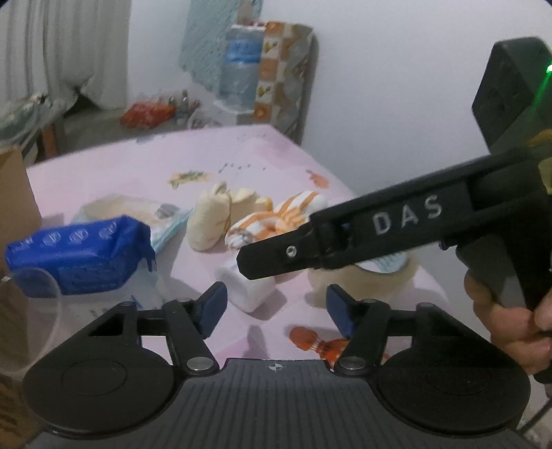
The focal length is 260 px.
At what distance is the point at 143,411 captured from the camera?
0.040 metres

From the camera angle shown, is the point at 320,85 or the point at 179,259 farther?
the point at 320,85

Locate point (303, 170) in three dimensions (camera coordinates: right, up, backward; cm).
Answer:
(3.8, 9.3, -42.1)

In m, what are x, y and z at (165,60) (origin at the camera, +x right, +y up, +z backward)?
(-1.105, 1.596, -1.922)

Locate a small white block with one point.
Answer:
[247, 287]

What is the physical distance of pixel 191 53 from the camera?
178.1 cm

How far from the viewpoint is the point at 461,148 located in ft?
1.844

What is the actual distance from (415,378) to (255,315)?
167 mm

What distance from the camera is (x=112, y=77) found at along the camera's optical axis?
6.262ft

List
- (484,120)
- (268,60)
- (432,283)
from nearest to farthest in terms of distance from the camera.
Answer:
(484,120) → (432,283) → (268,60)

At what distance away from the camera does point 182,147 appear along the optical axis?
43.2 centimetres

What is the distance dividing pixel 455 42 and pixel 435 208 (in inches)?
30.39

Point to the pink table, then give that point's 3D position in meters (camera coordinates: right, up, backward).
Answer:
(145, 166), at (-0.216, 0.098, -0.367)

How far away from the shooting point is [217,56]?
58.38 inches

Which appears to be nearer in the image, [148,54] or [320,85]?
[320,85]

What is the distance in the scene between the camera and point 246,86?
997mm

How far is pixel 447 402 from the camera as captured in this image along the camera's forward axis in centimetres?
3.9

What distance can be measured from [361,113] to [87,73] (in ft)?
9.342

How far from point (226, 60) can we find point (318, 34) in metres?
0.428
